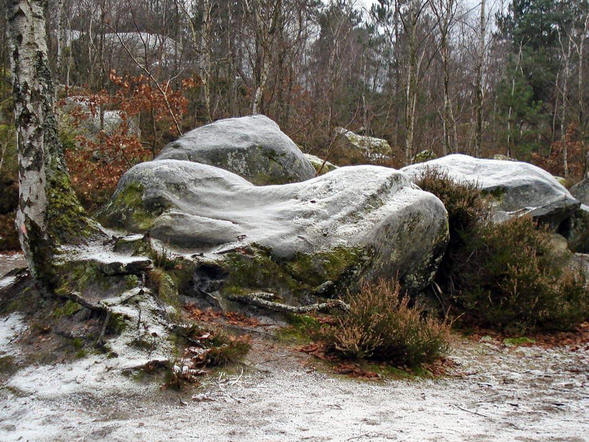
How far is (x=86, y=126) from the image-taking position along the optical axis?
13.4 metres

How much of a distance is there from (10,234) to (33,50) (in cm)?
787

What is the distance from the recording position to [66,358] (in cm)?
443

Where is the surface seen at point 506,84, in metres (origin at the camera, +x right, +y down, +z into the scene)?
(10.89, -6.94, 25.97)

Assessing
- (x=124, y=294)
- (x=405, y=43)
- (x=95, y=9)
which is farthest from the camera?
(x=405, y=43)

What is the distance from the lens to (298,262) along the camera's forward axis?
6.02 metres

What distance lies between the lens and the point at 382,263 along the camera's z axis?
6.34 m

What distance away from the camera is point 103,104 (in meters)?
13.3

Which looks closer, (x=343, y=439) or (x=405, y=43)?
(x=343, y=439)

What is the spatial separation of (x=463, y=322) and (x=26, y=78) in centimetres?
628

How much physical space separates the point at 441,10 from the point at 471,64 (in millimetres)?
11467

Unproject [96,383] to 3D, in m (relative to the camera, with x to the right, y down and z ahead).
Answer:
(-1.67, 1.38, 4.06)

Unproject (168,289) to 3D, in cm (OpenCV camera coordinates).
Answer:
(-141, 77, 549)

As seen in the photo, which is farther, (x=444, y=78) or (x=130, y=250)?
(x=444, y=78)

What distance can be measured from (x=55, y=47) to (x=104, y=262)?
1685cm

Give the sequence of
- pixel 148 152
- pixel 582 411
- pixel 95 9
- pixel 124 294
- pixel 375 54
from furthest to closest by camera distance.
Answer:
pixel 375 54, pixel 95 9, pixel 148 152, pixel 124 294, pixel 582 411

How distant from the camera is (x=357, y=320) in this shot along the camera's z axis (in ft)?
17.1

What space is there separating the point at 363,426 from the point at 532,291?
13.5 ft

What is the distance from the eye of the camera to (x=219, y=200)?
6850 millimetres

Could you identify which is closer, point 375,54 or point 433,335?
point 433,335

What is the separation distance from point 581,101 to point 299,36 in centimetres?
1224

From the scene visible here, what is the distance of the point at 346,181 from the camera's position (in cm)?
686

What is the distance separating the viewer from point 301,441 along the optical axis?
11.1 ft
